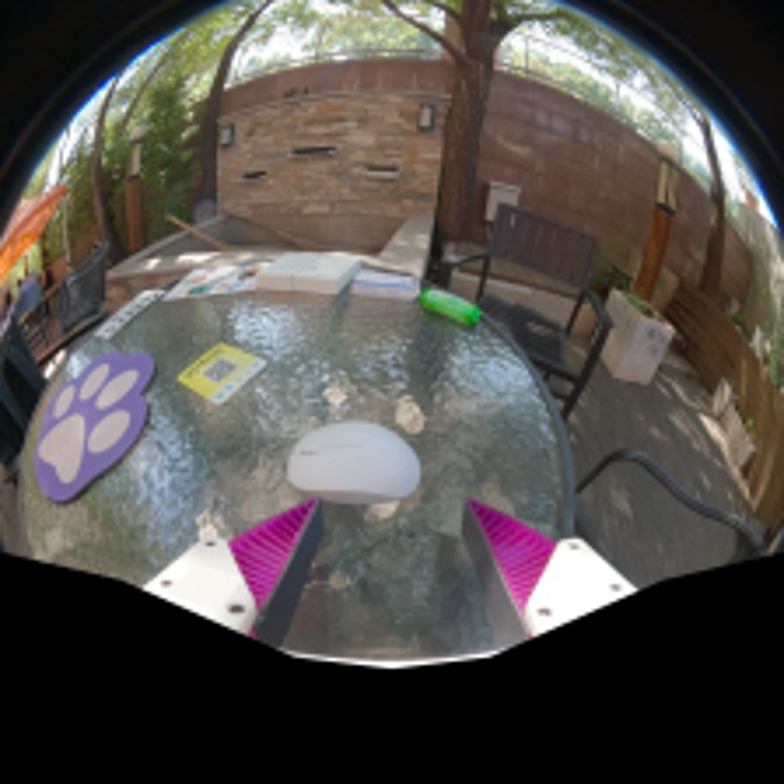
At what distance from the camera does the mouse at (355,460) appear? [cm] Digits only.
20.4
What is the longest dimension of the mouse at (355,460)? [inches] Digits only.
3.7
